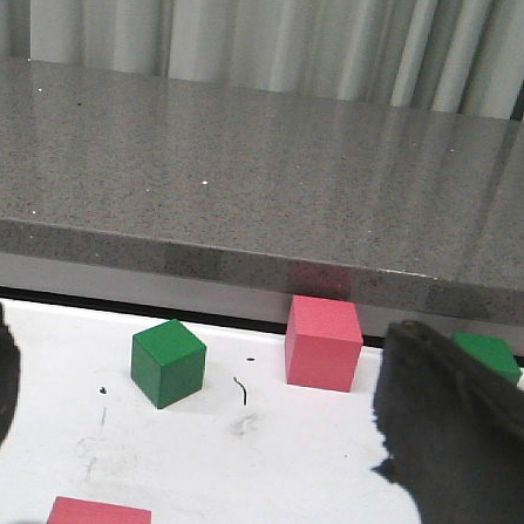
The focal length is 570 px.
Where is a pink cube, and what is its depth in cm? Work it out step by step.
Position in the image: (324, 334)
Edges: (317, 387), (329, 300)
Apparent size = √((329 − 317)² + (387 − 300)²) = 88 px
True size ≈ 8.2 cm
Distance from the camera = focal length × true size ÷ apparent size = 570 × 8.2 ÷ 88 = 53.1 cm
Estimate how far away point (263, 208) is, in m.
0.657
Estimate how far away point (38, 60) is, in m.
1.144
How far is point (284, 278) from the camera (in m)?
0.574
